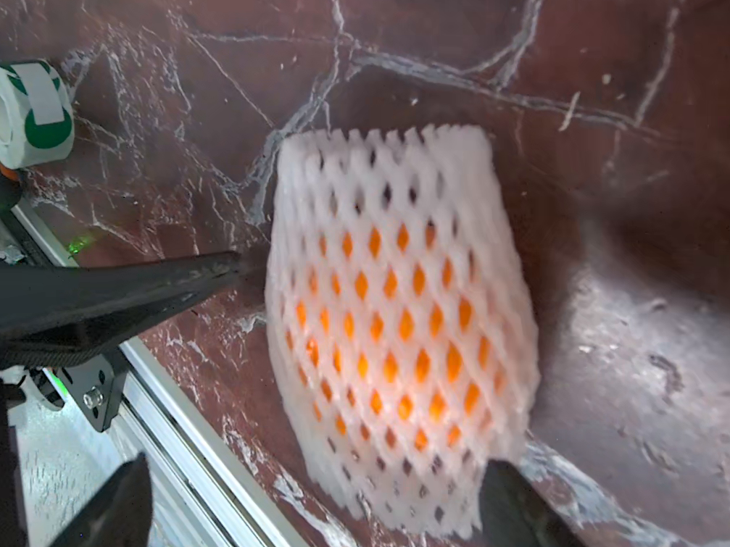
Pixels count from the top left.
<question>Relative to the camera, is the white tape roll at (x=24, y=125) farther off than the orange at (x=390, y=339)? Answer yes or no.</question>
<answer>yes</answer>
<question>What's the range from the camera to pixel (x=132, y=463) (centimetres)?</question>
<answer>Estimated at 9.1 centimetres.</answer>
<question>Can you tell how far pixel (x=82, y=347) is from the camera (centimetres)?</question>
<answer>14.2 centimetres from the camera.</answer>
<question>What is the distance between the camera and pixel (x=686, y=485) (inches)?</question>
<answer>Estimated at 5.6 inches.</answer>
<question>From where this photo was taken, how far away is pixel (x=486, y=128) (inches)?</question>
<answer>It's roughly 5.3 inches from the lens.</answer>
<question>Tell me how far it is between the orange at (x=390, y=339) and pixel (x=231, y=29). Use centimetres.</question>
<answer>Just about 12.3 centimetres.</answer>
